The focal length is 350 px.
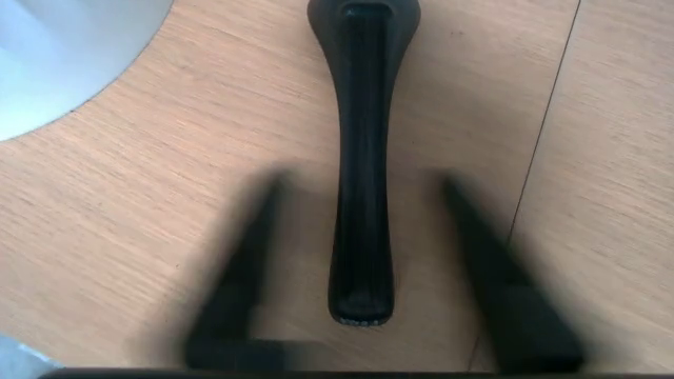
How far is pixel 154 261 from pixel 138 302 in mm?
18

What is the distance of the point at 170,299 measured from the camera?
0.140 m

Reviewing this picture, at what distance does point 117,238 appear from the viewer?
0.145 m

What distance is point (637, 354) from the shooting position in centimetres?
13.4

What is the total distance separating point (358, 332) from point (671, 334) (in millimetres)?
123

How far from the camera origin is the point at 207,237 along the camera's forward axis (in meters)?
0.144

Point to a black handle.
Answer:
(358, 157)

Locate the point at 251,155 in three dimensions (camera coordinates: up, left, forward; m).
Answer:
(0.014, 0.036, 0.148)

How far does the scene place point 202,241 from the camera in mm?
144

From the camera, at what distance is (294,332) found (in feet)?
0.432

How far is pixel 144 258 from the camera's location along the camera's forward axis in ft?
0.472

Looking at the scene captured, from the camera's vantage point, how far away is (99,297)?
141 millimetres

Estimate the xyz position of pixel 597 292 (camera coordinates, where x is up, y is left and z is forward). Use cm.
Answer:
(-4.2, -10.6, 13.7)

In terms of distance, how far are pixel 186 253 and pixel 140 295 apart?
2.5 centimetres
